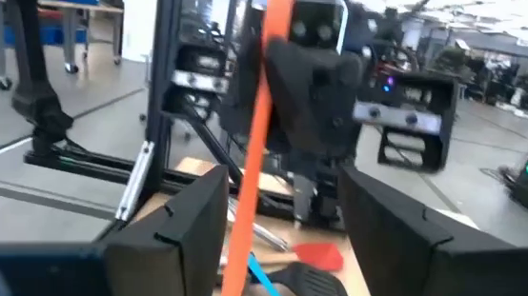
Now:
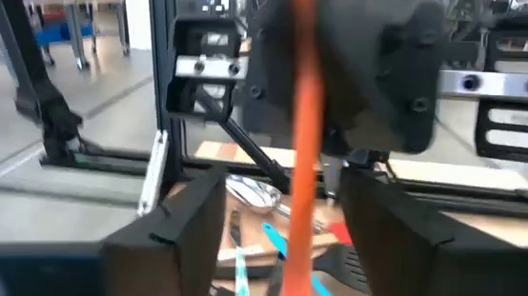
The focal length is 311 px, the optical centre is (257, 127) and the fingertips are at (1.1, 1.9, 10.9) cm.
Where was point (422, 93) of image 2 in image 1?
[340, 115]
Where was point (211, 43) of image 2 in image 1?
[202, 63]
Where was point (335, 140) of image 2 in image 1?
[282, 142]
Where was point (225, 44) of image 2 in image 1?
[214, 65]
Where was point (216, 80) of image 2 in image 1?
[204, 92]
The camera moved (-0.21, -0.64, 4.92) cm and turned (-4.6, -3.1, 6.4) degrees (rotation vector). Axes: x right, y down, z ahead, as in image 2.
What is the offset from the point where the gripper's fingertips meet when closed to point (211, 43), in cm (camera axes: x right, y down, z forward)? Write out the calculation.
Match in image 1: (202, 63)
Lens distortion: small
Without the rotation = (202, 63) rotated by (4.6, 3.1, -6.4) degrees = (210, 43)
Disparity in x = 210 - 211 = -1 px, too small to triangulate
Depth ≈ 16.3 cm
Right of the camera = (x - centre x) × depth / focal length = (211 - 257) × 16.3 / 311 = -2.4 cm
Down from the camera = (y - centre y) × depth / focal length = (43 - 127) × 16.3 / 311 = -4.4 cm
From the fingertips = (right, down, depth) - fingertips = (-2.4, -4.4, 16.3) - (1.1, 1.9, 10.9) = (-3.5, -6.3, 5.4) cm
If I closed now, would that point be between the fingertips? no
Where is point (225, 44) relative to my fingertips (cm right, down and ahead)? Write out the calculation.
Match in image 1: (214, 65)
Lens distortion: small
Without the rotation = (214, 65) rotated by (4.6, 3.1, -6.4) degrees = (222, 43)
Disparity in x = 222 - 225 = -3 px, too small to triangulate
Depth ≈ 16.4 cm
Right of the camera = (x - centre x) × depth / focal length = (225 - 257) × 16.4 / 311 = -1.7 cm
Down from the camera = (y - centre y) × depth / focal length = (44 - 127) × 16.4 / 311 = -4.4 cm
From the fingertips = (right, down, depth) - fingertips = (-1.7, -4.4, 16.4) - (1.1, 1.9, 10.9) = (-2.8, -6.3, 5.5) cm
If I closed now, would that point be between the fingertips? no
